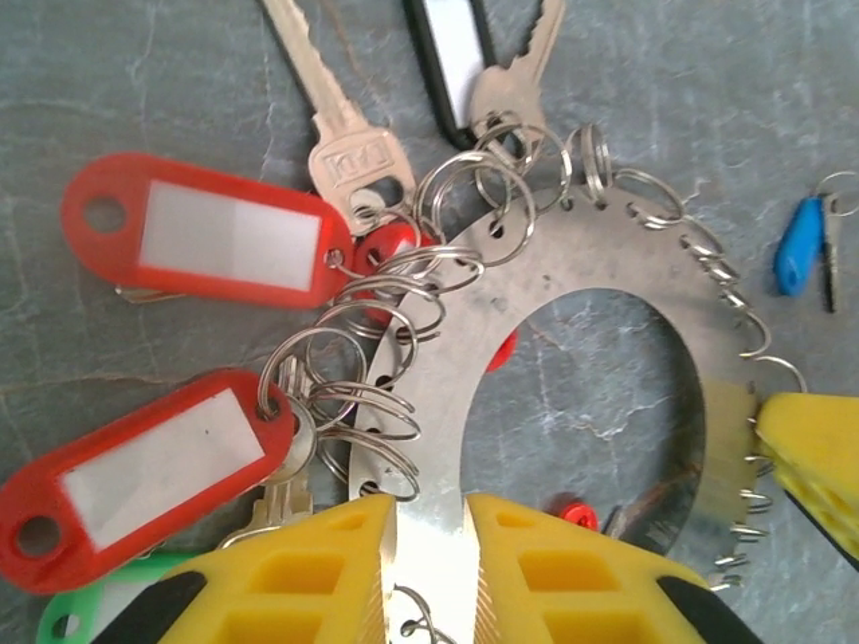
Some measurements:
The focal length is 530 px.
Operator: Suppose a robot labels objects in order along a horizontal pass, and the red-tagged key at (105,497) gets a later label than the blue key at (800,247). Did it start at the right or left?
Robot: right
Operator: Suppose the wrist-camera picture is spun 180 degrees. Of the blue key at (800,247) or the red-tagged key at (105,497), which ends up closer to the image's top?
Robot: the red-tagged key
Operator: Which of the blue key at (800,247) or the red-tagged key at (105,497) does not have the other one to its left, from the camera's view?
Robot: the red-tagged key
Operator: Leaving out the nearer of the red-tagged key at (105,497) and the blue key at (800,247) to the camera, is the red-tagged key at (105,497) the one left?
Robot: no
